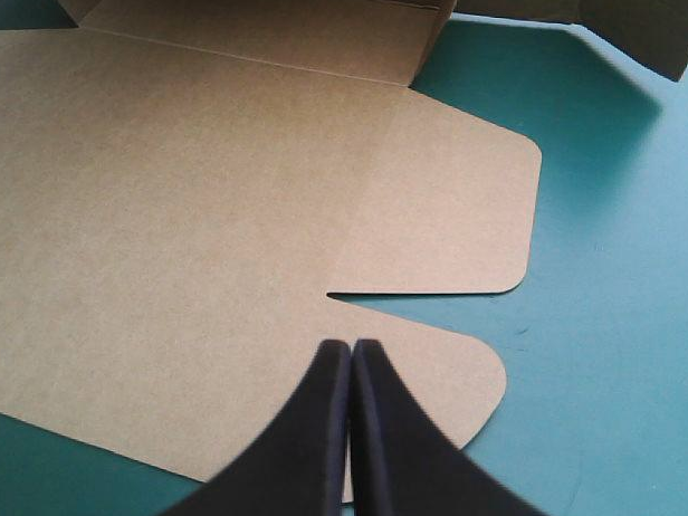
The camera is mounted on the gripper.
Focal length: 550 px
Depth reading at the box @ 211,192 (cm)?
=> 31.9 cm
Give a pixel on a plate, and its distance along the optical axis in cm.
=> I don't see any plate in this image.
